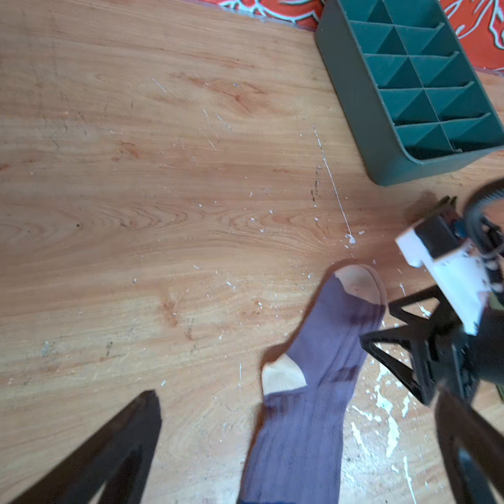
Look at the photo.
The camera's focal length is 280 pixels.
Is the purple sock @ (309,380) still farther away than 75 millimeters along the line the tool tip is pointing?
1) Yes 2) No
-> 1) Yes
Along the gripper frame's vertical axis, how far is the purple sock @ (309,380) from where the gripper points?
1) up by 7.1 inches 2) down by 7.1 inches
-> 2) down by 7.1 inches
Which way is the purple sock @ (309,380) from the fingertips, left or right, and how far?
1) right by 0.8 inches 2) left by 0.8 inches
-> 1) right by 0.8 inches
